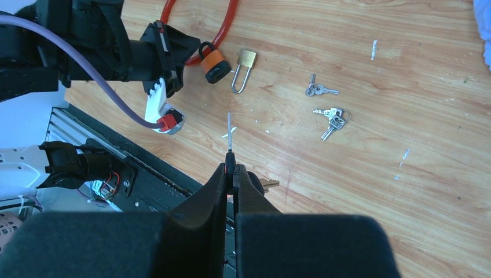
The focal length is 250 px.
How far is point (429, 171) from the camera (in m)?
0.300
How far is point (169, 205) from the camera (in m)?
0.500
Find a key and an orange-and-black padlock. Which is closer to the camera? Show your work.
Key: pixel (336, 121), depth ≈ 34.7 cm
Orange-and-black padlock: pixel (215, 66), depth ≈ 42.5 cm
Comparison: 34.7 < 42.5
Answer: key
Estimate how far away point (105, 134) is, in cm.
62.6
